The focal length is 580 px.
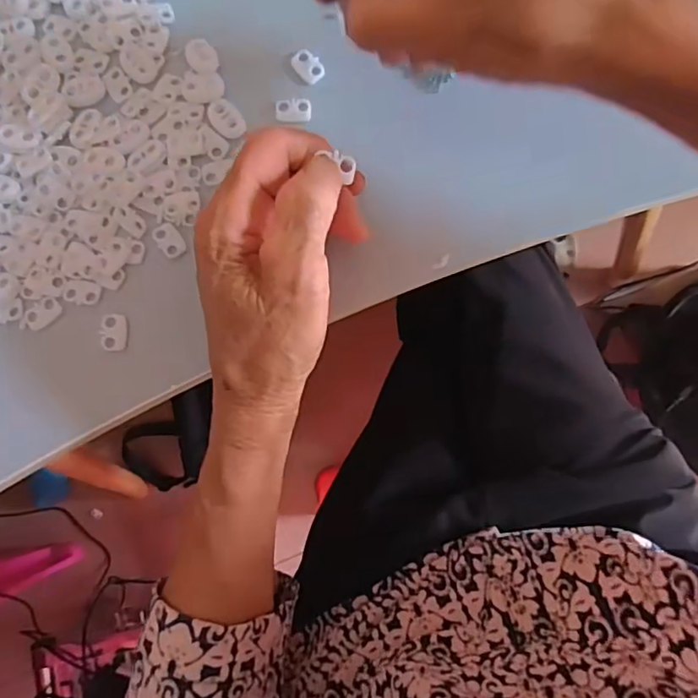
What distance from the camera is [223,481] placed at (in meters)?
0.249

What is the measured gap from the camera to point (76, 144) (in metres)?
0.294

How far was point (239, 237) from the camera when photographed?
0.226 meters

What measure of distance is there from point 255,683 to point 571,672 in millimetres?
152

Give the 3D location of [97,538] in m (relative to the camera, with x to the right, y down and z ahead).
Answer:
(-0.437, 0.330, 1.004)

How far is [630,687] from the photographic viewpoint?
24.9 cm

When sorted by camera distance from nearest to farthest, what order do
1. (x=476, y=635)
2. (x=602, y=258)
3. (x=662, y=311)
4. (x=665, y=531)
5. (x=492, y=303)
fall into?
(x=476, y=635)
(x=665, y=531)
(x=492, y=303)
(x=662, y=311)
(x=602, y=258)

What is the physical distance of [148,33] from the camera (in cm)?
30.3

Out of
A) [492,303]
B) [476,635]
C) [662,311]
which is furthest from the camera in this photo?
[662,311]

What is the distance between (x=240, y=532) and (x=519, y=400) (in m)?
0.243

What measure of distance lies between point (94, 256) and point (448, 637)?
0.921ft

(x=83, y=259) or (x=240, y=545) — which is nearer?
(x=240, y=545)

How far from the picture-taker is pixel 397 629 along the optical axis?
1.114 ft

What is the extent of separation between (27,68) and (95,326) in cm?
14.1

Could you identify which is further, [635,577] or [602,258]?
[602,258]

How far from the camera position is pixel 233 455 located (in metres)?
0.246

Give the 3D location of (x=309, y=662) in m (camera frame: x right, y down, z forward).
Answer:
(-0.024, 0.191, 0.352)

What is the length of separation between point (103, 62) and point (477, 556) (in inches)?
13.74

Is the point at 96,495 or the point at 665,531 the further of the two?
the point at 96,495

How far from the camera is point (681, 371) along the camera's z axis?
623 mm

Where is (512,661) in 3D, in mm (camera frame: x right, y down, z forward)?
(83, 159, 293)

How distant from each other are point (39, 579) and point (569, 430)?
32.80 inches

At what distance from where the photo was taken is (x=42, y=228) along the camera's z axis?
0.293 meters
